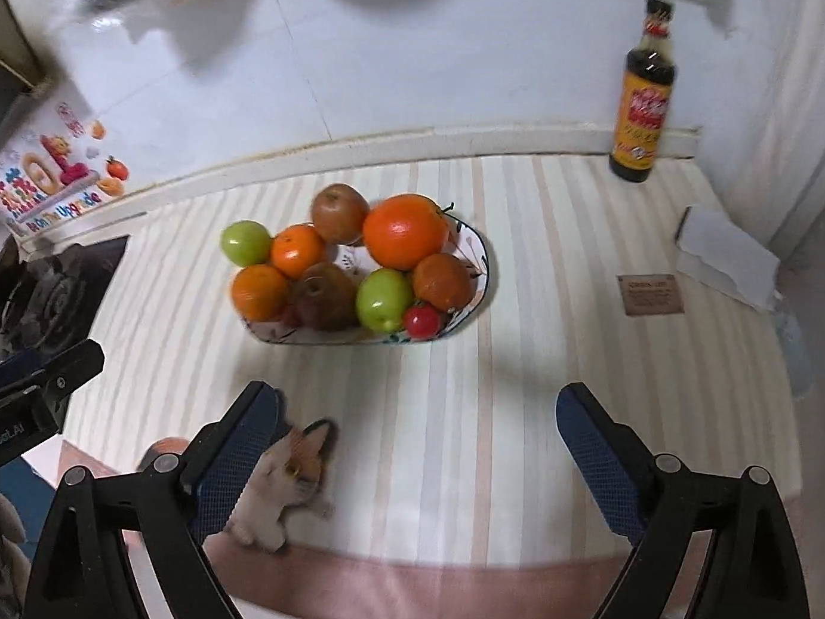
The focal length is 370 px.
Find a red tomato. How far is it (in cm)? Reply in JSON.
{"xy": [421, 322], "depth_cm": 30.6}
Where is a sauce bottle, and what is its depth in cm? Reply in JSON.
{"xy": [645, 103], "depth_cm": 31.6}
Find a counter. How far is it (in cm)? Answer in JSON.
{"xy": [538, 355], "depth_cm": 32.0}
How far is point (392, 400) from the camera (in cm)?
32.1
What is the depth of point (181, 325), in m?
0.411
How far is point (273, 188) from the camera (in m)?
0.518
